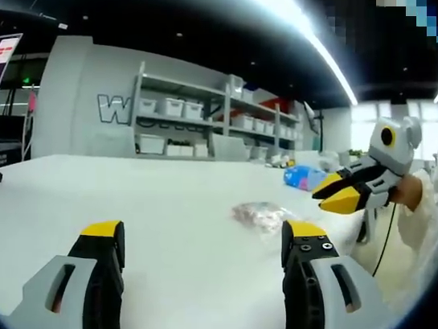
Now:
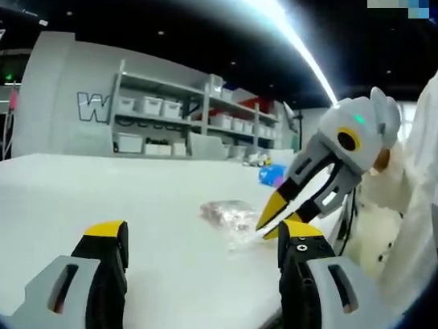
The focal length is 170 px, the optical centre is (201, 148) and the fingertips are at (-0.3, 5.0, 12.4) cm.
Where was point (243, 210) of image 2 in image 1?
[274, 211]
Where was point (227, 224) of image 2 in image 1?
[260, 224]
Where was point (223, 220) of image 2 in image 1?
[256, 220]
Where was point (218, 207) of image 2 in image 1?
[250, 208]
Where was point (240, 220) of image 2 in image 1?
[273, 220]
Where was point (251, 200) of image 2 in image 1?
[279, 202]
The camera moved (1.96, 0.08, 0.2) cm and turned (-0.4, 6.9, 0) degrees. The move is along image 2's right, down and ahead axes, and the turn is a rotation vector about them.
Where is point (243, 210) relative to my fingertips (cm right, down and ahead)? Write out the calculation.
Same point in image 1: (274, 211)
Lens distortion: too large to triangulate
Depth ≈ 23.8 cm
Right of the camera ≈ 6.4 cm
Down from the camera ≈ 9.3 cm
From the fingertips = (right, down, depth) − fingertips = (6.4, 9.3, 23.8) − (-0.3, 5.0, 12.4) = (6.7, 4.3, 11.4) cm
Between the fingers? no
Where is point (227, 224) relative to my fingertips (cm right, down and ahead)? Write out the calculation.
Same point in image 1: (260, 224)
Lens distortion: too large to triangulate
Depth ≈ 21.4 cm
Right of the camera ≈ 3.5 cm
Down from the camera ≈ 10.3 cm
From the fingertips = (right, down, depth) − fingertips = (3.5, 10.3, 21.4) − (-0.3, 5.0, 12.4) = (3.8, 5.3, 9.0) cm
Between the fingers? no
